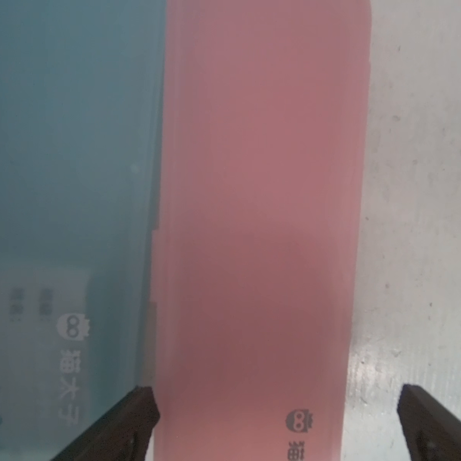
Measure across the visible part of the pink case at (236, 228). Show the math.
Real size ≈ 8.6 cm
Edges: (159, 224), (357, 236)
Apparent size = √((357 - 159)² + (236 - 224)²) = 198 px
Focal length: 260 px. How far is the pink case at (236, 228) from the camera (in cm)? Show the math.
Distance from the camera = focal length × real size / apparent size = 260 × 8.6 / 198 = 11.3 cm
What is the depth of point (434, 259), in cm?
12.3
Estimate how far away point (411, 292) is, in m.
0.122
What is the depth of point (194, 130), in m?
0.104
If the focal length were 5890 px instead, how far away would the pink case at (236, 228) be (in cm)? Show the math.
Distance from the camera = focal length × real size / apparent size = 5890 × 8.6 / 198 = 255.8 cm
